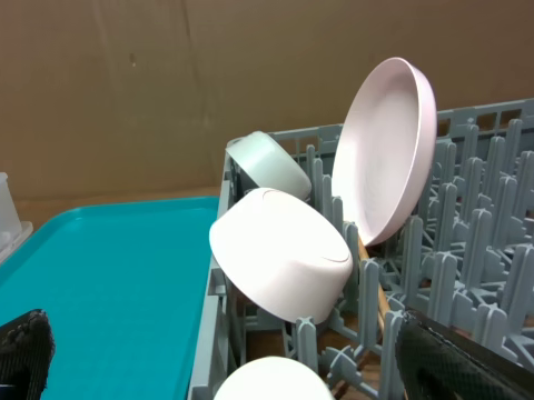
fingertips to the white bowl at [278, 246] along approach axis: 0.14 m
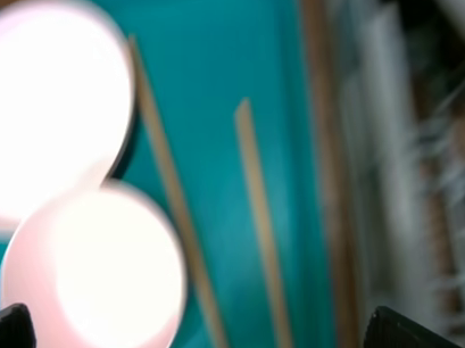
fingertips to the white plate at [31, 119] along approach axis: 0.22 m
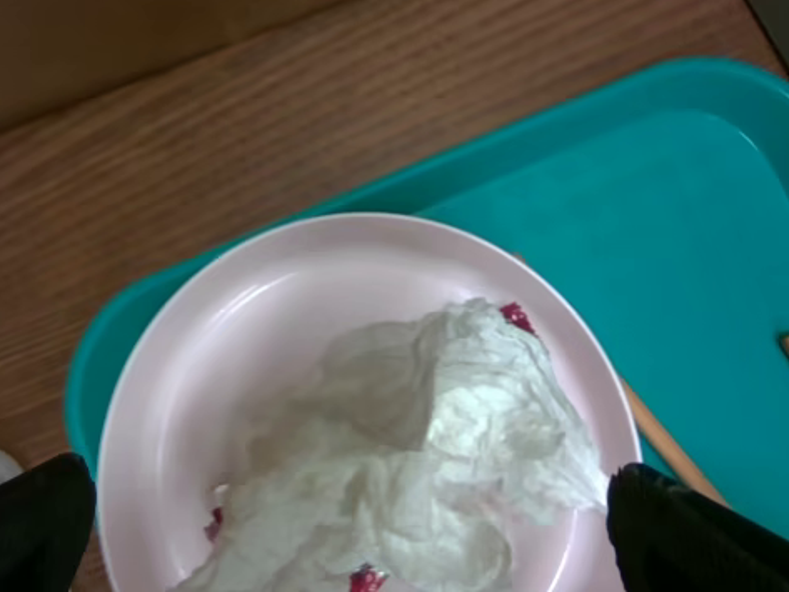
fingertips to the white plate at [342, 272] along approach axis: 0.12 m
